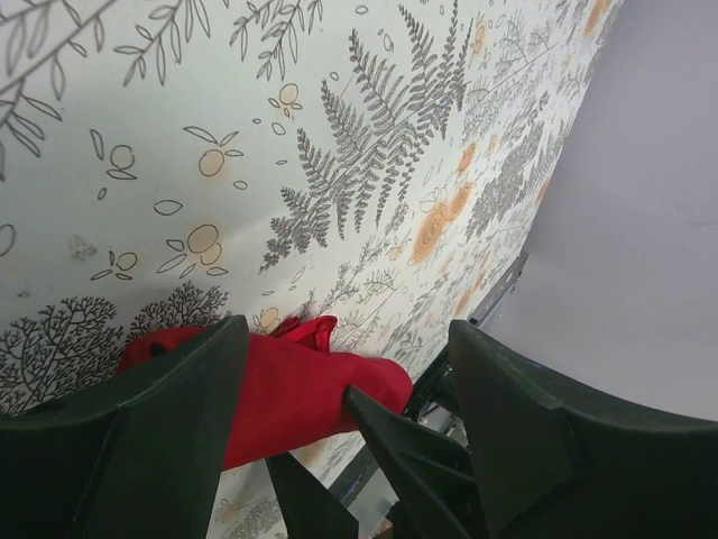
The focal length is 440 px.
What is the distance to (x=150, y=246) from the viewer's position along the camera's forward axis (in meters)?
0.12

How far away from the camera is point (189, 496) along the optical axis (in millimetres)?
99

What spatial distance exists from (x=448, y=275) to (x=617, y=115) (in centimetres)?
35.2

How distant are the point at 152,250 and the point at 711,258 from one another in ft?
2.25

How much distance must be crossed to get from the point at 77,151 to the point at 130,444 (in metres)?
0.06

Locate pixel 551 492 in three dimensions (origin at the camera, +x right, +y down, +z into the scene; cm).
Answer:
(3.4, 3.7, 7.4)

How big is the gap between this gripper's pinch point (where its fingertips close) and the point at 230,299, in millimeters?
44

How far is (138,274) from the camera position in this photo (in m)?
0.12

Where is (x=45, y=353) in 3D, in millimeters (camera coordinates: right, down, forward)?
(-77, 20, 110)

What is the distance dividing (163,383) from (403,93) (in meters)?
0.16

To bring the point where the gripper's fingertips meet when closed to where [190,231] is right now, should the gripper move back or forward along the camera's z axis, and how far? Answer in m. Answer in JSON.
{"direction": "back", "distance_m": 0.019}

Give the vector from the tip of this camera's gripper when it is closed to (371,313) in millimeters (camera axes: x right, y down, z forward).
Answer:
(15, 8, 135)

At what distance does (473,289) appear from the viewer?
0.52 metres

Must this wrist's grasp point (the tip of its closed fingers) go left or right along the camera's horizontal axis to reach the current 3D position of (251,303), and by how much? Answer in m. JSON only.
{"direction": "left", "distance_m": 0.037}

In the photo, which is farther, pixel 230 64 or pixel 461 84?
pixel 461 84

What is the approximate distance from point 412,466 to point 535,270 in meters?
0.60

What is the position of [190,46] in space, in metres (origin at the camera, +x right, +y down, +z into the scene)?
(-0.038, -0.054, 0.104)

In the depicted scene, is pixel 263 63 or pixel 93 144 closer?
pixel 93 144

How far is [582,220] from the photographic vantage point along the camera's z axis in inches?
25.17

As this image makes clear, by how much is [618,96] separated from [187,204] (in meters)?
0.59

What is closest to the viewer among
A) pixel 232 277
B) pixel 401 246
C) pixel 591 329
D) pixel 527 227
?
pixel 232 277

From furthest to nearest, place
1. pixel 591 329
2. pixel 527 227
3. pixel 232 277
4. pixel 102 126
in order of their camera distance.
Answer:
pixel 591 329 → pixel 527 227 → pixel 232 277 → pixel 102 126

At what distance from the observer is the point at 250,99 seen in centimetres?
12.6

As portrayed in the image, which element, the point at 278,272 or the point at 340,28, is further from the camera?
the point at 278,272

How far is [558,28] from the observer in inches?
12.81

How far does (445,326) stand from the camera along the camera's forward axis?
0.48m

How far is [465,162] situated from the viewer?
29.4cm
